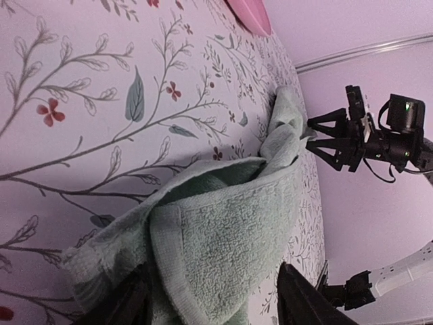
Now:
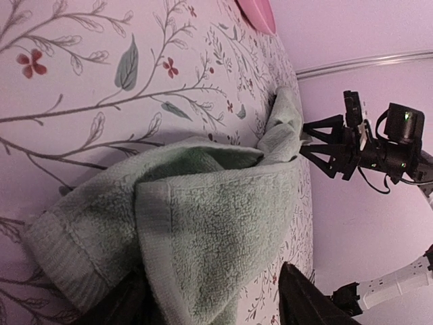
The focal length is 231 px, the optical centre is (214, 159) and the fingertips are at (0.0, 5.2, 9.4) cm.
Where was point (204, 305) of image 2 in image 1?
[224, 308]
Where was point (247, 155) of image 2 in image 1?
[249, 164]
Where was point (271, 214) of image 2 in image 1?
[275, 220]
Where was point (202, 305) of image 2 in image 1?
[222, 309]
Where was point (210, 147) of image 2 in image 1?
[214, 169]
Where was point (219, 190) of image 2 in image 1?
[226, 205]
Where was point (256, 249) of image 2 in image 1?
[263, 254]
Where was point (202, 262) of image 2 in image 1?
[219, 271]
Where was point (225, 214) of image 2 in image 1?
[234, 226]
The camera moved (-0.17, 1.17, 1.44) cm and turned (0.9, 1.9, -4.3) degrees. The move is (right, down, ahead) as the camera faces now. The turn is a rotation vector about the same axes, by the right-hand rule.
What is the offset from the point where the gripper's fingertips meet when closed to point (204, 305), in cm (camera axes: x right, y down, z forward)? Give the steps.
Same point in image 1: (224, 308)
Lens distortion: too large to triangulate
Estimated depth ~ 9.1 cm
Right of the camera ~ -0.4 cm
Down from the camera ~ 6.6 cm
Offset = (right, down, depth) - fingertips = (-0.4, 6.6, 9.1) - (0.0, 5.2, 9.4) = (-0.4, 1.4, -0.3) cm
If I closed now, would that point be between the fingertips? maybe
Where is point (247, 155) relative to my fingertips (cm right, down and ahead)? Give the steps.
Same point in image 1: (249, 164)
Lens distortion: small
Corrected for the turn = (249, 164) rotated by (-0.9, -1.9, 4.3) degrees = (241, 170)
Disparity in y = 170 - 155 = 15 px
Pixels from centre = 170 - 159 = 11 px
Depth = (focal length * move down - pixels from centre * move ahead) / disparity = (231 * 1.17 - 11 * 1.44) / 15 = (270.27 - 15.84) / 15 = 254.43 / 15 = 17.0 cm
Right of the camera = (x - centre x) * depth / focal length = (247 - 214) * 17.0 / 231 = 2.4 cm
Down from the camera = (y - centre y) * depth / focal length = (155 - 159) * 17.0 / 231 = -0.3 cm
Offset = (right, down, depth) - fingertips = (2.4, -0.3, 17.0) - (0.0, 5.2, 9.4) = (2.4, -5.5, 7.6) cm
If I closed now, would that point be between the fingertips? no
